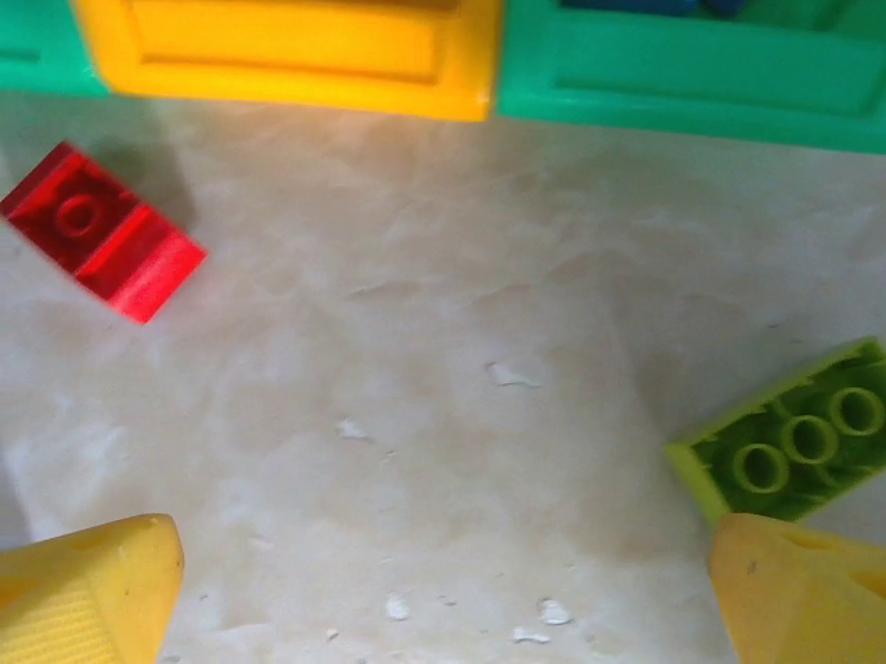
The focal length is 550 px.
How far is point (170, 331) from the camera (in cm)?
18.2
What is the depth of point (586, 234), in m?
0.184
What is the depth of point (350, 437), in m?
0.173
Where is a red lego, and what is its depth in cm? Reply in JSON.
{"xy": [87, 222], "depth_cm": 16.9}
